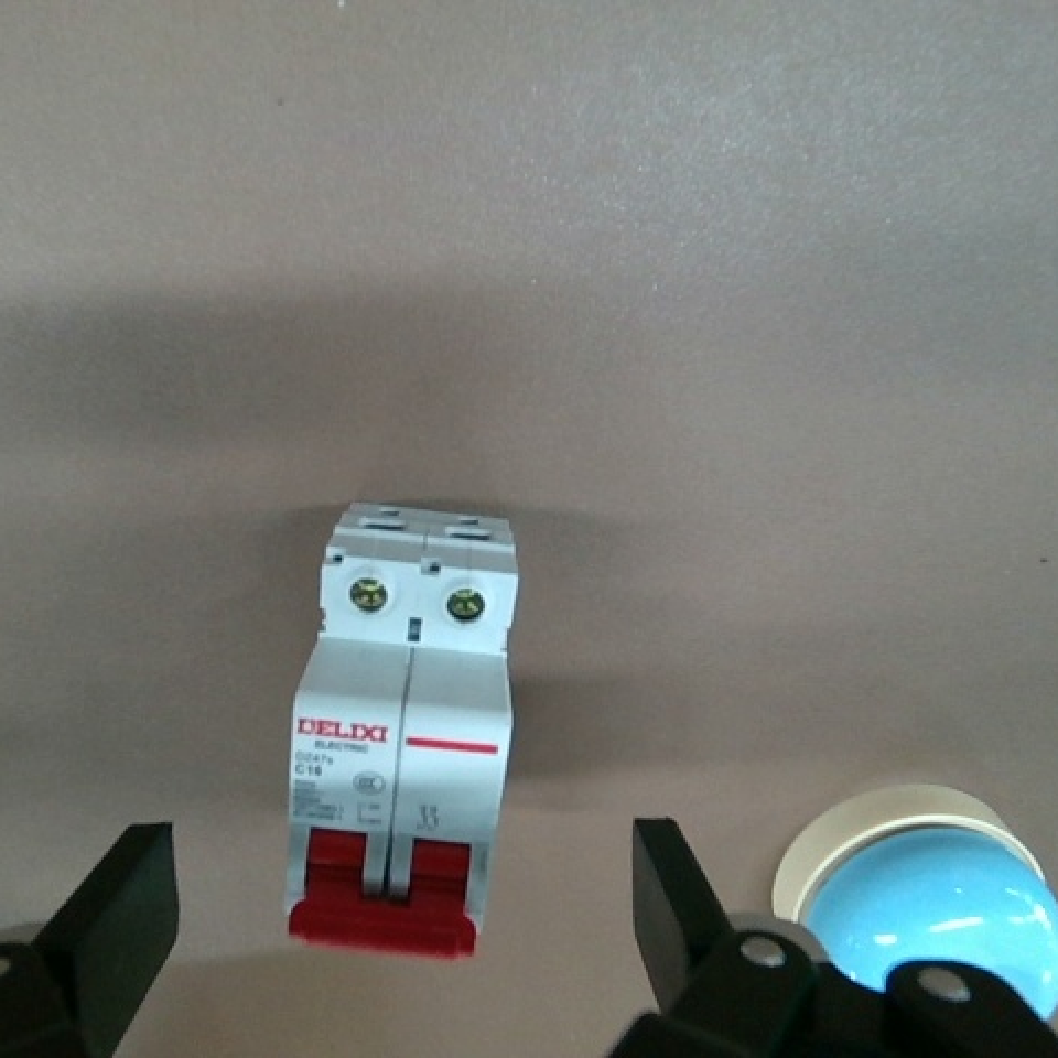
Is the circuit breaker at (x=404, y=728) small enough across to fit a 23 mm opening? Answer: no
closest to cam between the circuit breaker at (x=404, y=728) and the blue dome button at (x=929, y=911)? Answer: circuit breaker
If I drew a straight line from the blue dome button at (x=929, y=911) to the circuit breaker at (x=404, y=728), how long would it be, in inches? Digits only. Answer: 5.4
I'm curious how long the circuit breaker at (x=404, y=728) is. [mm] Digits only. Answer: 88
